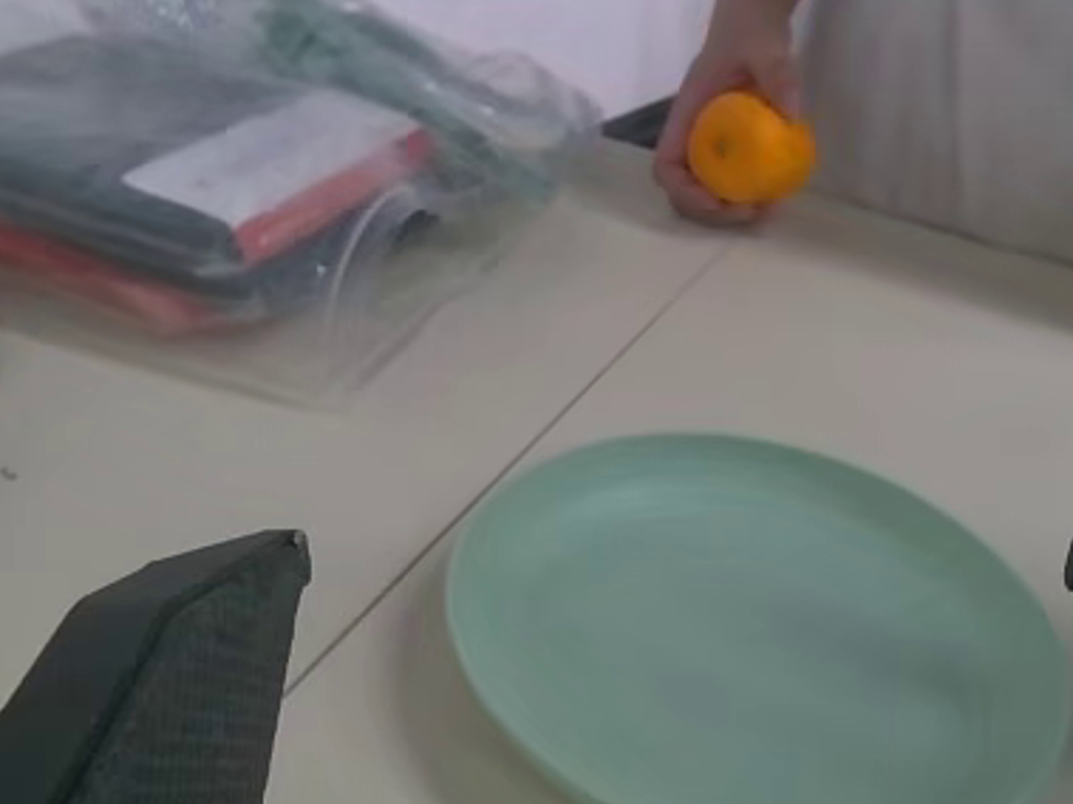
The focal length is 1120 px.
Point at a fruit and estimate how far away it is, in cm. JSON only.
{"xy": [748, 154], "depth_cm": 64.5}
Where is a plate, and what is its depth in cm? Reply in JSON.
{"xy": [743, 644], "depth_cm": 36.5}
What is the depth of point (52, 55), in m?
0.592
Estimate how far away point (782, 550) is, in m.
0.409
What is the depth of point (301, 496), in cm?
40.8
